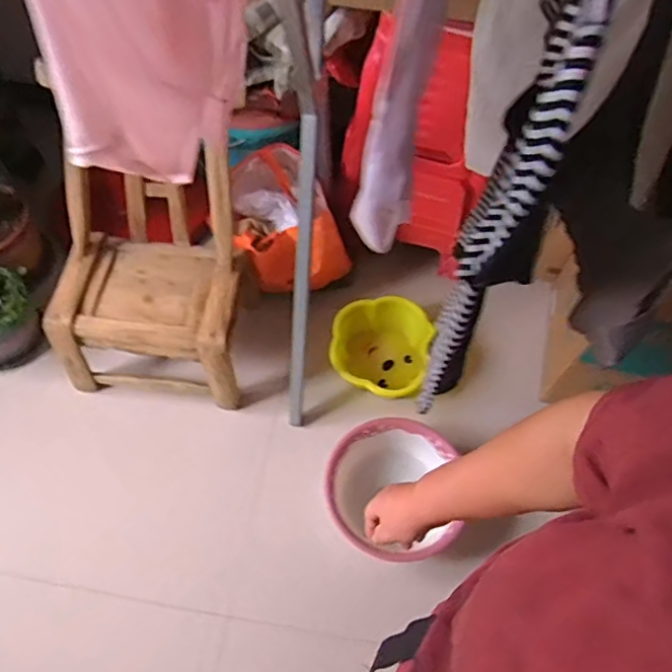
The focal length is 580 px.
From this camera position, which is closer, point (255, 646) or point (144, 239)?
point (255, 646)

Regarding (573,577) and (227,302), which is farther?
(227,302)

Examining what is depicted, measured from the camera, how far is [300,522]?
4.262 ft

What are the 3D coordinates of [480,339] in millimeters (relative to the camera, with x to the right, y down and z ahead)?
(388, 10, 1562)

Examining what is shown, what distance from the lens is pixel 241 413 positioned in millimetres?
1399

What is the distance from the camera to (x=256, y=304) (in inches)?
57.63

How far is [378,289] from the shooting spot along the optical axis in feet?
5.00

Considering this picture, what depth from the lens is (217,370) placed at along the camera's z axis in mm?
1234

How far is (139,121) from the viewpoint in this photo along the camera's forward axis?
61.1cm

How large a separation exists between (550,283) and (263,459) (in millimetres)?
865

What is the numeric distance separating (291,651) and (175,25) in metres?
1.09

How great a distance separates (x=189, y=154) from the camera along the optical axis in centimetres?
72.2

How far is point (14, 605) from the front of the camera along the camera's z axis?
120.4cm

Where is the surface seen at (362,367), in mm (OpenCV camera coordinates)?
(65, 79, 1426)

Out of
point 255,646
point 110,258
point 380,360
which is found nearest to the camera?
point 255,646

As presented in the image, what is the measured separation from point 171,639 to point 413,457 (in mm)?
637

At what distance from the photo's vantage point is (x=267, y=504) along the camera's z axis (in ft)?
4.37

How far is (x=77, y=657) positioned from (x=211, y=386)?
0.62 m

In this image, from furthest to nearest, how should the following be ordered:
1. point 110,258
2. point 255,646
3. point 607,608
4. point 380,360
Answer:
point 380,360 → point 110,258 → point 255,646 → point 607,608

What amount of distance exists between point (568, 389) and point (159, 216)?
3.195 feet

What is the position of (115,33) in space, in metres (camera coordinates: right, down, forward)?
(-0.196, -0.268, 0.533)

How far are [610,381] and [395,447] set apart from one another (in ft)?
1.54

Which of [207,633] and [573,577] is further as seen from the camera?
[207,633]
